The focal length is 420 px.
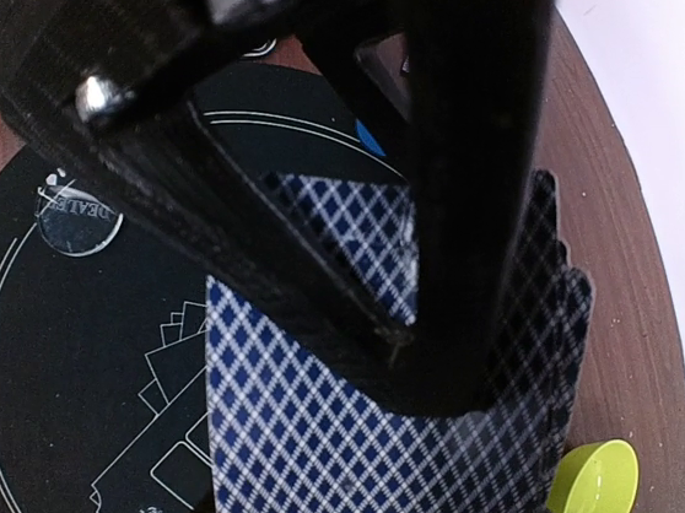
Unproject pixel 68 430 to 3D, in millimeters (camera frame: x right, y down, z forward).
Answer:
(-173, 110, 209)

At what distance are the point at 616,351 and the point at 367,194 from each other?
1.430 ft

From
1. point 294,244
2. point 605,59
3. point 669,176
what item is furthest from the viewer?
point 605,59

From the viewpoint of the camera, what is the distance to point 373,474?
6.2cm

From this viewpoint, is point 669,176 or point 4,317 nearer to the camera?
point 4,317

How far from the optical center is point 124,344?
0.760ft

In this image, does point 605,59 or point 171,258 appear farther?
point 605,59

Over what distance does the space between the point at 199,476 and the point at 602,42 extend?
0.636 meters

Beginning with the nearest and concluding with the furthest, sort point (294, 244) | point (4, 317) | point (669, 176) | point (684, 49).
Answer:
point (294, 244) → point (4, 317) → point (684, 49) → point (669, 176)

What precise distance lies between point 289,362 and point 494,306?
3.2 centimetres

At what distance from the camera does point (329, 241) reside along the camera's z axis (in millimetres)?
65

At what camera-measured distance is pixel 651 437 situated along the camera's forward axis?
1.237ft

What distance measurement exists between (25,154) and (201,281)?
15.9cm

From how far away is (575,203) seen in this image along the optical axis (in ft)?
1.254

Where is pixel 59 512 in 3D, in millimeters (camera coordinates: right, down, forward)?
(-186, 168, 194)

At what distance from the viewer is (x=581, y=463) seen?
278 millimetres

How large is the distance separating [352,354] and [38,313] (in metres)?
0.251

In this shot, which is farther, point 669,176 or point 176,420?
point 669,176

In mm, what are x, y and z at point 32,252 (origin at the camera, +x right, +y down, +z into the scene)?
(-201, -1, 219)

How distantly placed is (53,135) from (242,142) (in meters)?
0.247

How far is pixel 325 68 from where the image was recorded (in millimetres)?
104

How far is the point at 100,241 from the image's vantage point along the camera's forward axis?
9.25 inches

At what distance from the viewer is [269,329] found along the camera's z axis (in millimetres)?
62
